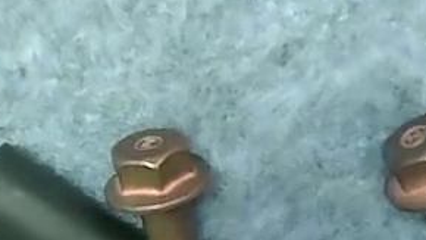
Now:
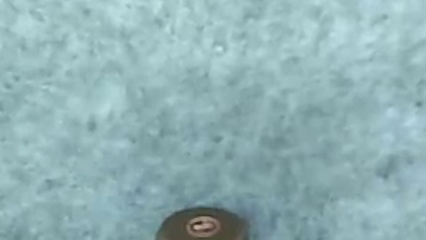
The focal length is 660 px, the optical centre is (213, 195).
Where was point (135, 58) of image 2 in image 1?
[43, 5]
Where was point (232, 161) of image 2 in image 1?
[148, 77]
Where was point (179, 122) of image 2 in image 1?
[94, 53]
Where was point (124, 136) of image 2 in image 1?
[51, 75]
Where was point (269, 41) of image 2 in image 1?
out of view
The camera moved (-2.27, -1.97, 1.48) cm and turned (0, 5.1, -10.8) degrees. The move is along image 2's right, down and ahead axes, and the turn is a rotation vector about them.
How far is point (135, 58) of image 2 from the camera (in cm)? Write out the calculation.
Match in image 1: (43, 5)
Lens distortion: small
With the camera's turn undone = (43, 5) rotated by (0, -5.1, 10.8) degrees = (19, -35)
Shift in x = 19 - 135 = -116 px
Pixels from centre = 19 - 213 = -194 px
Depth = (focal length · move right - pixels from centre · move ahead) / shift = (660 · (-2.27) - (-194) · 1.48) / (-116) = (-1498.2 - (-287.12)) / (-116) = -1211.08 / (-116) = 10.4 cm
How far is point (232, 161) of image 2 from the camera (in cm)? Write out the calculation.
Match in image 1: (148, 77)
Lens distortion: small
With the camera's turn undone = (148, 77) rotated by (0, -5.1, 10.8) degrees = (112, 60)
Shift in x = 112 - 232 = -120 px
Pixels from centre = 112 - 213 = -101 px
Depth = (focal length · move right - pixels from centre · move ahead) / shift = (660 · (-2.27) - (-101) · 1.48) / (-120) = (-1498.2 - (-149.48)) / (-120) = -1348.72 / (-120) = 11.2 cm
